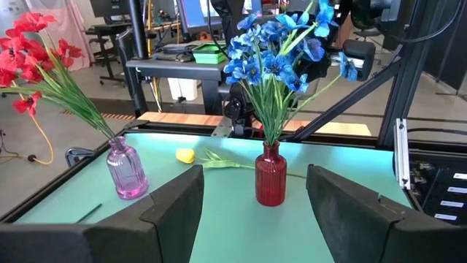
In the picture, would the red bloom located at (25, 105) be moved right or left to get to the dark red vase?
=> right
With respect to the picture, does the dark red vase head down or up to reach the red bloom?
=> up
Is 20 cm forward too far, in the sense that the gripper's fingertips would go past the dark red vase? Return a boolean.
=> false
